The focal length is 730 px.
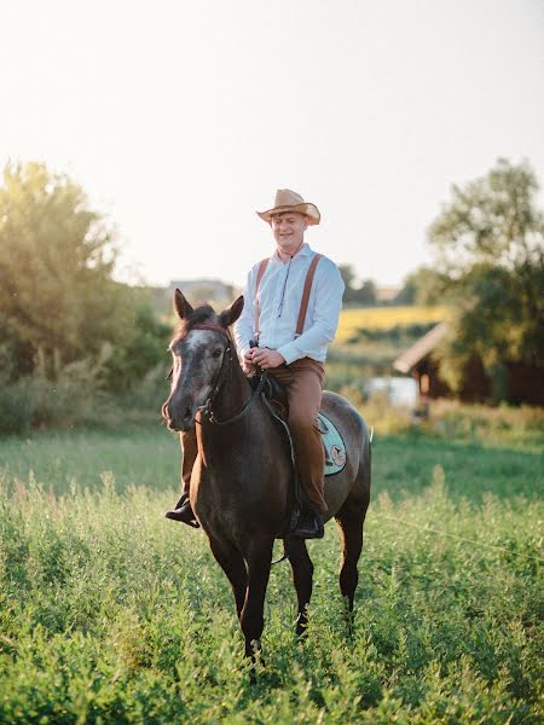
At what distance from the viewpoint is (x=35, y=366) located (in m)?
18.0

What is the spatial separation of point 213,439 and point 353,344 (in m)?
60.6

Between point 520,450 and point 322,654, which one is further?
point 520,450

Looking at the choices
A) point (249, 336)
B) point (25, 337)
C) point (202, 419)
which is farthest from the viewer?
point (25, 337)

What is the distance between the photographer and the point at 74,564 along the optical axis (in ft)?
21.5

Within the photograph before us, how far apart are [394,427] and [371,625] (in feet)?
73.5

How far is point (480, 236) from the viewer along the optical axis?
36.5m

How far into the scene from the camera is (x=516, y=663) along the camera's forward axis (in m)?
5.13

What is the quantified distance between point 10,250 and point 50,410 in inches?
177

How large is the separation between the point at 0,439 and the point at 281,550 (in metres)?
8.13

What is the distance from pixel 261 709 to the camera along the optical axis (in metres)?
3.96

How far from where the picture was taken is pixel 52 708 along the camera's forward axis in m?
3.94

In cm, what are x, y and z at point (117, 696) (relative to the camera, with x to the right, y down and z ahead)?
(-87, 190, 412)

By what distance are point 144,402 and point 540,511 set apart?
41.2ft

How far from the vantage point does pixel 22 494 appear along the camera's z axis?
28.5 ft

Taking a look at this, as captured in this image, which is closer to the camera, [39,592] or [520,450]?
[39,592]

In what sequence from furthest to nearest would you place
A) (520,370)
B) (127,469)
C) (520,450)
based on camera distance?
1. (520,370)
2. (520,450)
3. (127,469)

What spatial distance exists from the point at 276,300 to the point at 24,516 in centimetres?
377

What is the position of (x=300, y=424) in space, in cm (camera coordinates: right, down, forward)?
(21, 47, 545)

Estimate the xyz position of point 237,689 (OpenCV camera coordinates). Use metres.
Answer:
(-0.21, 1.98, 4.41)

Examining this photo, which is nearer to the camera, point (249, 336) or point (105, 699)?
point (105, 699)

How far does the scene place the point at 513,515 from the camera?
10.4 m

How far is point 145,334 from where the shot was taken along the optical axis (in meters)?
22.6
